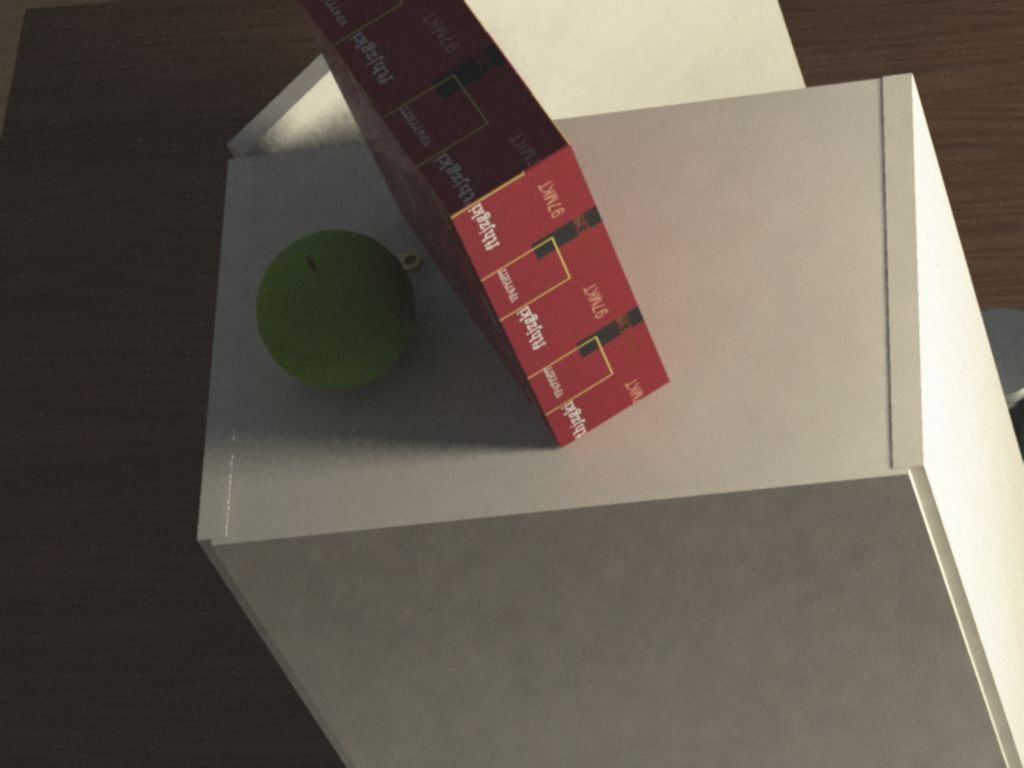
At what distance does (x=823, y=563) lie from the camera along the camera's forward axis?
187.4cm

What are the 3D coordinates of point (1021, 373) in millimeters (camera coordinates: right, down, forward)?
(321, -7, 2437)

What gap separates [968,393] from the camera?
2005mm

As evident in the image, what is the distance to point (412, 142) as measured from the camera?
171.5cm

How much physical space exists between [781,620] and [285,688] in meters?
0.72

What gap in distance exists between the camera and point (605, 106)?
220.6 centimetres

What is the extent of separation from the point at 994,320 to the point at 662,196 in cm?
59.6

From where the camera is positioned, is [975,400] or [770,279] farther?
[975,400]

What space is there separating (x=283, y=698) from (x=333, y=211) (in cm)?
68.7

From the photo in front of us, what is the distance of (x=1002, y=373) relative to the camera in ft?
8.01

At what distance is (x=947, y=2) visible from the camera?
274.0cm

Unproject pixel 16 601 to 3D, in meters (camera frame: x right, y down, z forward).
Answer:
(-0.342, 0.150, 2.675)

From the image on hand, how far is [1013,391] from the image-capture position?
95.73 inches

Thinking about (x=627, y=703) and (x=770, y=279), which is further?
(x=627, y=703)

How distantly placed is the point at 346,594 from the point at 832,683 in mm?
259

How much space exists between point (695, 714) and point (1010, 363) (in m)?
0.52

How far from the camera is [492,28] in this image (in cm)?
209.0

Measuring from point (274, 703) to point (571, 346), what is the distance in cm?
83.5

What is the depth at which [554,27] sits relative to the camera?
2130 mm

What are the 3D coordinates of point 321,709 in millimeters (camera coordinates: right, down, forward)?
(-99, 170, 2022)
